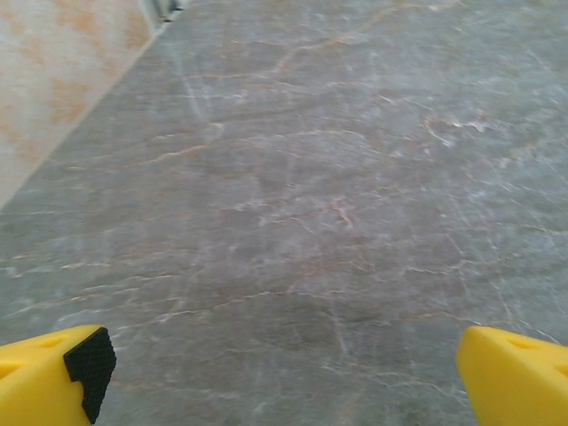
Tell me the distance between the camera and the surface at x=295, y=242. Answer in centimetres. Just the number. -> 19
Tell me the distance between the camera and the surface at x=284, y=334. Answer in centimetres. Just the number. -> 16
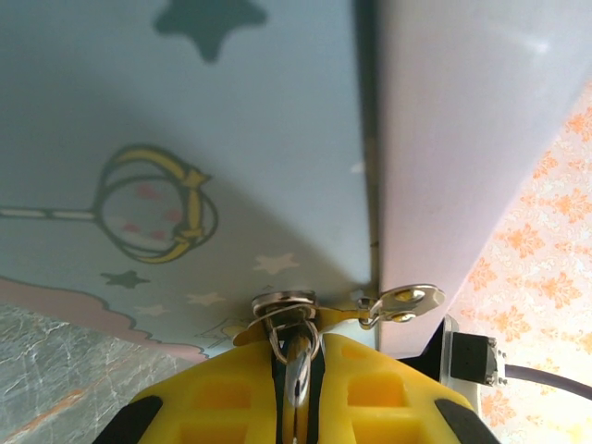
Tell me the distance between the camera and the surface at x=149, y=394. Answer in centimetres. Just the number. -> 6
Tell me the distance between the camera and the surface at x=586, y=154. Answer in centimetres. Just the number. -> 60
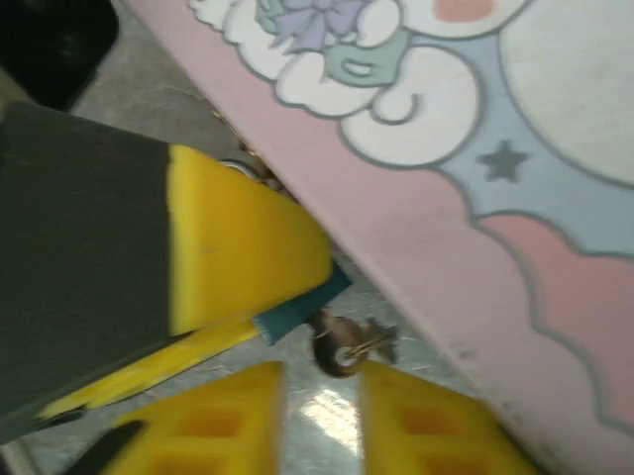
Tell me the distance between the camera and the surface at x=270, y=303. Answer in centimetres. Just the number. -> 8
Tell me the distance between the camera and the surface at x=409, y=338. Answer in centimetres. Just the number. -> 15
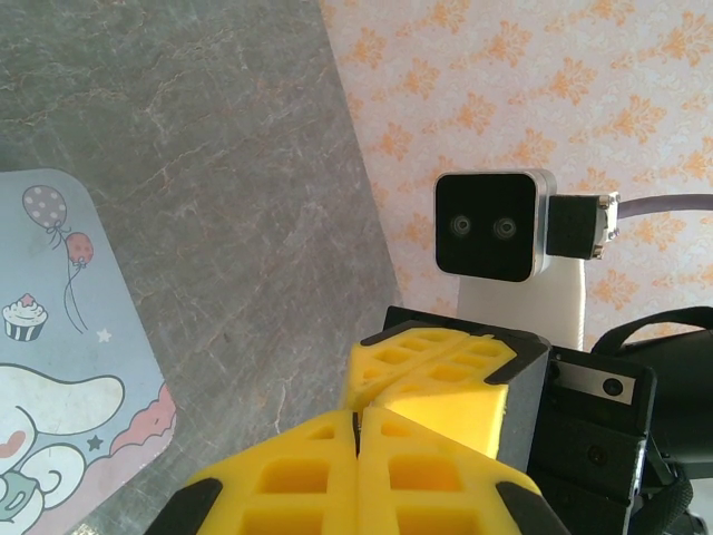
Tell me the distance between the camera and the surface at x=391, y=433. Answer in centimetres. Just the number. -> 8
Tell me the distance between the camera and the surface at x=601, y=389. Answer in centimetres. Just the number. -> 15
